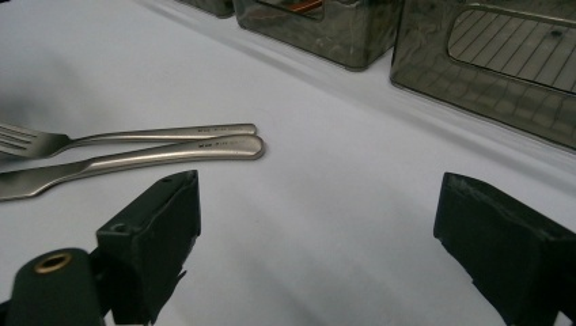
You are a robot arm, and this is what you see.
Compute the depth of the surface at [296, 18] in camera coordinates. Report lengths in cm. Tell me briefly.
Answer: The estimated depth of the surface at [296, 18] from the camera is 23.2 cm.
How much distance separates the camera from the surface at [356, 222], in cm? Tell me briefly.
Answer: The z-distance from the camera to the surface at [356, 222] is 14.4 cm.
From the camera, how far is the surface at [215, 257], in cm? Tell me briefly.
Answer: The surface at [215, 257] appears at a camera distance of 14.1 cm.
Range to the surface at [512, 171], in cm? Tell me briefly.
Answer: Relative to the camera, the surface at [512, 171] sits at a depth of 15.4 cm.
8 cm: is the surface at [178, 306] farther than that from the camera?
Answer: yes
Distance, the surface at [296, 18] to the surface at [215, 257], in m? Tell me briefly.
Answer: Measured point to point, the surface at [296, 18] and the surface at [215, 257] are 0.188 m apart.
